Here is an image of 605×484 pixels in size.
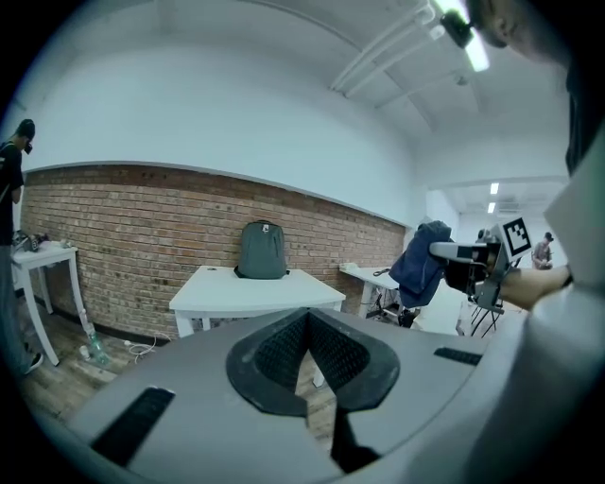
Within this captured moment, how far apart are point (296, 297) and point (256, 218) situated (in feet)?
2.277

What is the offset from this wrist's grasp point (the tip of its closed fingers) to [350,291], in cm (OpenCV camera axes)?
(52.7, 55.8, 147.7)

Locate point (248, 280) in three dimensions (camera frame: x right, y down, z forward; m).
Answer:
(-0.338, 0.240, 0.796)

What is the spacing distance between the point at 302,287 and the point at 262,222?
56.7 centimetres

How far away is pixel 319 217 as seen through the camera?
52.45 inches

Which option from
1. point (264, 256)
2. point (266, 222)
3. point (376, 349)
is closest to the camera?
point (376, 349)

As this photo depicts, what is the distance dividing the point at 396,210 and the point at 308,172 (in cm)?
135.2

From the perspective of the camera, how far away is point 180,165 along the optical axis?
2.282ft

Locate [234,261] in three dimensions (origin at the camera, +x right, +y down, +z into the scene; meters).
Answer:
(-0.534, 0.163, 1.015)

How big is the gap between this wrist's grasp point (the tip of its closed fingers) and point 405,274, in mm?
226

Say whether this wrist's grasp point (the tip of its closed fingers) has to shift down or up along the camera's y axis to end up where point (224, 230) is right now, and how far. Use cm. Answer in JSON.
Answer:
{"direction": "up", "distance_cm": 12.7}

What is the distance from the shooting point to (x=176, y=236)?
0.809 m

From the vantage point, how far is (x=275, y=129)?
93.4 centimetres

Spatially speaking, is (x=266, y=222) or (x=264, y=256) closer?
(x=264, y=256)

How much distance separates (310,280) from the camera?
95.6cm

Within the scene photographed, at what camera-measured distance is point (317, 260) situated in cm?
134.6

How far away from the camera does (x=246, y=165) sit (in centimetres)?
87.3

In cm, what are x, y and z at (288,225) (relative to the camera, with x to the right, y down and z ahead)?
(-13.7, -12.5, 119.6)

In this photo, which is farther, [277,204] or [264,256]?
[277,204]

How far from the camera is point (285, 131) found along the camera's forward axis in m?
0.969

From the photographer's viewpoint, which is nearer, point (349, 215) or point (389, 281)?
point (389, 281)

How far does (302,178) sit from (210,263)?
0.954 metres

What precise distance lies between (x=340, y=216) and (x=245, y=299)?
1195mm

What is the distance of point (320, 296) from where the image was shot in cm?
69.7

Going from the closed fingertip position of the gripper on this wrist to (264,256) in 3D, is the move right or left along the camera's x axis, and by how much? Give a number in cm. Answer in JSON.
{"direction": "left", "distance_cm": 25.8}

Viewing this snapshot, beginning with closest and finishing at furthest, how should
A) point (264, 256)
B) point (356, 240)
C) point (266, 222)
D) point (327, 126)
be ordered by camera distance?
point (264, 256) < point (266, 222) < point (327, 126) < point (356, 240)

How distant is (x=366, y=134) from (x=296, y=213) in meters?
1.312
